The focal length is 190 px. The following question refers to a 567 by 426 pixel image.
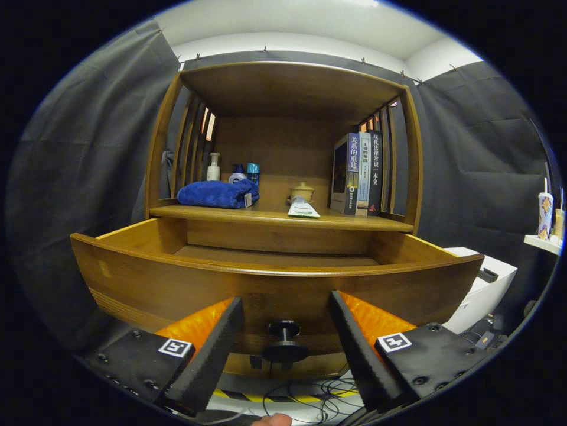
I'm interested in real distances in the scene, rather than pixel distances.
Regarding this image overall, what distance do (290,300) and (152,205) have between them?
0.363 metres

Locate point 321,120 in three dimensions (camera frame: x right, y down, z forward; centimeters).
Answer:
(14.6, -41.6, 66.7)

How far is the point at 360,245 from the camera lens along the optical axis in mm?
485

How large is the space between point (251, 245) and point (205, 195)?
0.183 metres

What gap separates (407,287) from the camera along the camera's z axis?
0.471 ft

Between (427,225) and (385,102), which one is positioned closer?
(385,102)

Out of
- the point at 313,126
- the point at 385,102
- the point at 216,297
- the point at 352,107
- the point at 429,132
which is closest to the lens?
the point at 216,297

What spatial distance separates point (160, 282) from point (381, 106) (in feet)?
2.274

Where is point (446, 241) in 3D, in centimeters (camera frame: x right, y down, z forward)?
(125.1, 23.3, 107.6)

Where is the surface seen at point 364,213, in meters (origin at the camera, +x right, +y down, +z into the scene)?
(0.217, 0.001, 0.490)

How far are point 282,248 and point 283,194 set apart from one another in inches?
11.32

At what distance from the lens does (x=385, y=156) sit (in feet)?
1.560

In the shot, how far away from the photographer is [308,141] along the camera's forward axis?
0.682 metres

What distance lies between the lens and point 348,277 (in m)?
0.140

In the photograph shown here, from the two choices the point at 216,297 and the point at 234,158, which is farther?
the point at 234,158

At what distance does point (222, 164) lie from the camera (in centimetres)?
69.0

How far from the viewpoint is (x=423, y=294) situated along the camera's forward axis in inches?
5.75

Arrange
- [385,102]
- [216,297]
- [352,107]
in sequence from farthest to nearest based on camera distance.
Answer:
[352,107], [385,102], [216,297]

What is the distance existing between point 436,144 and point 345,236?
1400mm

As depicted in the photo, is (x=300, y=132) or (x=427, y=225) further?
(x=427, y=225)

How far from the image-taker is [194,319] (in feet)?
0.306

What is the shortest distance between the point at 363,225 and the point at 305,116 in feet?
1.789

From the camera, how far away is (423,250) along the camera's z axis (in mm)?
279
